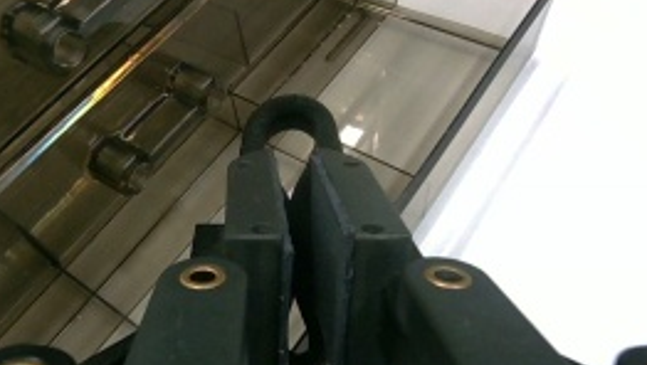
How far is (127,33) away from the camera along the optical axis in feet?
0.352

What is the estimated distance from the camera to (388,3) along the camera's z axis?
210mm

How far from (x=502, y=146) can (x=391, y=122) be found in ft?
0.114

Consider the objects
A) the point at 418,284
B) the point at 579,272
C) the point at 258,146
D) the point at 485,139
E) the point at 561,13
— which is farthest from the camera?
the point at 561,13

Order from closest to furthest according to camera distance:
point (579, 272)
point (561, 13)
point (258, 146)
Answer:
point (258, 146) < point (579, 272) < point (561, 13)

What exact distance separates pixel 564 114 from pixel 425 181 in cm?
7.1

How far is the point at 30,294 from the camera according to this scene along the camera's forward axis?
0.388 ft

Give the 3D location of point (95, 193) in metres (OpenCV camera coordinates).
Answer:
(-0.053, 0.002, 0.119)

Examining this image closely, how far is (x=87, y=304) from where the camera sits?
0.473 feet

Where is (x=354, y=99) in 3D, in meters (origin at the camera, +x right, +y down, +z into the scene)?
(0.010, -0.028, 0.188)

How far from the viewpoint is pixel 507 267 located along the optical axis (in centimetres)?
15.1

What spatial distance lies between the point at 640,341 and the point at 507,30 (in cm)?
10.5

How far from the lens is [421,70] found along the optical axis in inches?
7.64

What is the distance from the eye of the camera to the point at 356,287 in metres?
0.076

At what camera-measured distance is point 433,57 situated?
0.197 metres

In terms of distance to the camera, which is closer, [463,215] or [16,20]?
[16,20]

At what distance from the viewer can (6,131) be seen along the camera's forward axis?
0.093 meters

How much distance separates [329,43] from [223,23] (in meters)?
0.076

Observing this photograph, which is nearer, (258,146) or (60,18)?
(60,18)

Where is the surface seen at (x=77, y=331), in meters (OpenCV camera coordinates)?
(-0.069, 0.042, 0.140)

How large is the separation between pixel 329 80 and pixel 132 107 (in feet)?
0.297

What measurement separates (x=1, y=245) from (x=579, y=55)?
186mm

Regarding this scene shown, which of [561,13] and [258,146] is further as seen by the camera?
[561,13]
